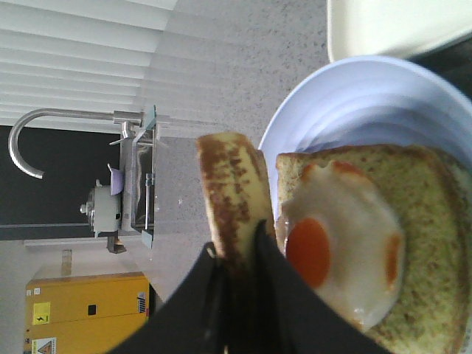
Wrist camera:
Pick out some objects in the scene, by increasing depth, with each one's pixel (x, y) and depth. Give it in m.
1. toasted bread slice: [234, 175], 0.112 m
2. toasted bread slice: [422, 185], 0.148 m
3. fried egg: [337, 228], 0.184 m
4. white plate: [397, 28], 0.196 m
5. white plate: [363, 99], 0.201 m
6. white window blind: [82, 54], 1.030 m
7. metal faucet: [125, 119], 1.181 m
8. white rice cooker: [102, 209], 1.705 m

